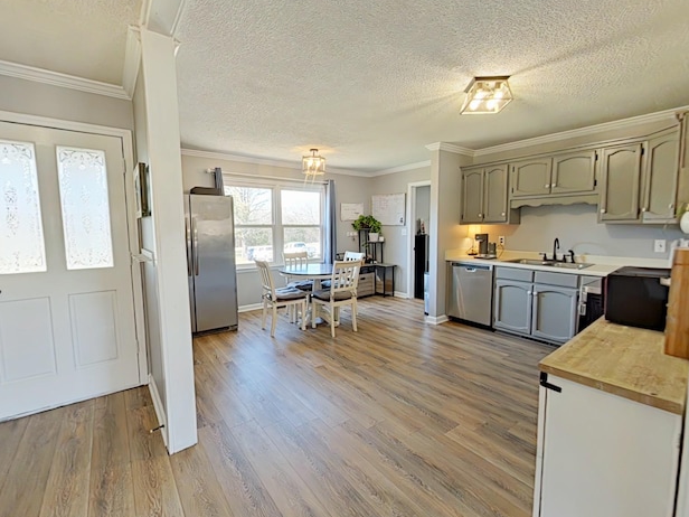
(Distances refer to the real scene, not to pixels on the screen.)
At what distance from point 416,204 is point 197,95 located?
429cm

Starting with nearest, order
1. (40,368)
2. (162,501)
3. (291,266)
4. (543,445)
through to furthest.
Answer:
(543,445) → (162,501) → (40,368) → (291,266)

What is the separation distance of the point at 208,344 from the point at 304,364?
4.33 ft

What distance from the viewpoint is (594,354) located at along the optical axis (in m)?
1.21

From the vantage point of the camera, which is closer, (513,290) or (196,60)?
(196,60)

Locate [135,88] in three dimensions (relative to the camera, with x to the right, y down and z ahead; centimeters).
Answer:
(-150, -122, 223)

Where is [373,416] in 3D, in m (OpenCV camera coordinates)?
(0.20, 1.12, 2.26)

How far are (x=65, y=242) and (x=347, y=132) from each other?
281 centimetres

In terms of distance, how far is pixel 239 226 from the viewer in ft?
16.4

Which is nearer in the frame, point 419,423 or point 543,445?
point 543,445

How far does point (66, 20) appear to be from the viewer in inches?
64.7

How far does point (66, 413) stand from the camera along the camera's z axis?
2.28 metres

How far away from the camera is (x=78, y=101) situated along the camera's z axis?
7.62 feet

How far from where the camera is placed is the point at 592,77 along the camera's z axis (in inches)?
91.0

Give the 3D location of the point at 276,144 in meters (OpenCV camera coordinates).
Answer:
(-0.89, -1.49, 4.13)

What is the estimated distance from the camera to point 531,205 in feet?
12.6

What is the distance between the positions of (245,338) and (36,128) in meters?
2.69

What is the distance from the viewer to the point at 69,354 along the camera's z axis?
7.81 feet

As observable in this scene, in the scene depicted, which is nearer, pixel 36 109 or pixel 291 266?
pixel 36 109

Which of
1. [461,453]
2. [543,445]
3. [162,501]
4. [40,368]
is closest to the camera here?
[543,445]

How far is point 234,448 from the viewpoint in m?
1.93

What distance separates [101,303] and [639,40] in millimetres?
4028

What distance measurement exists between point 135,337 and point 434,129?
357cm
